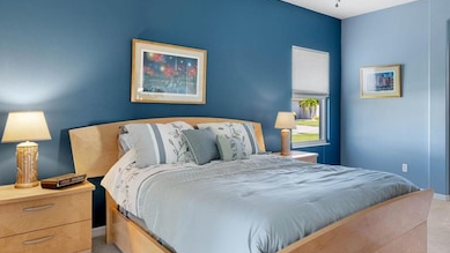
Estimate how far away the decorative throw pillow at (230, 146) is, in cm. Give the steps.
Edge pixels: (217, 148), (245, 148)
Actual size ≈ 27.0 cm
Size in the image = 245 − 217 = 28 px
Focal length ≈ 320 px
Depth = focal length × actual size ÷ size in the image = 320 × 27.0 ÷ 28 = 308.6 cm
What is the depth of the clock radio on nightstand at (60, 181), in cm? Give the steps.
Edge pixels: (41, 186), (86, 176)
Actual size ≈ 34.7 cm
Size in the image = √((86 − 41)² + (186 − 176)²) = 46 px
Depth = focal length × actual size ÷ size in the image = 320 × 34.7 ÷ 46 = 241.4 cm
